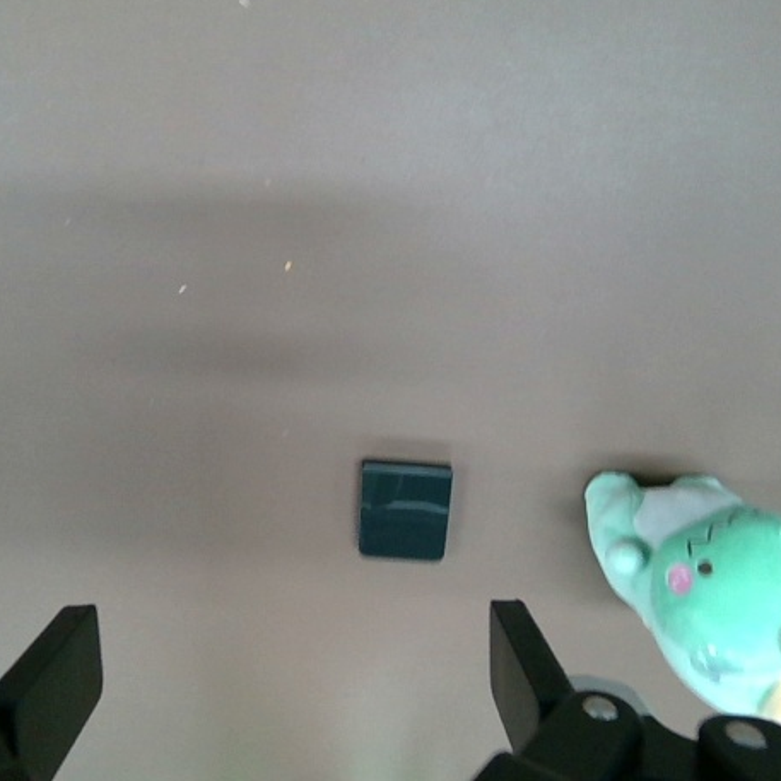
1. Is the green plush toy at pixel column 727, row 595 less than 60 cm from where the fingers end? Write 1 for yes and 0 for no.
1
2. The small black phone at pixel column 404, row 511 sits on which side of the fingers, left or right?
right
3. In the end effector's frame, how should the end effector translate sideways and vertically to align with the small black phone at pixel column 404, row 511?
right 66 mm; down 92 mm
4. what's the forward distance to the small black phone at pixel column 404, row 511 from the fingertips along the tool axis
353 mm
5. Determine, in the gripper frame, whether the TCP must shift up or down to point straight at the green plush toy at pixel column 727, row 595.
down
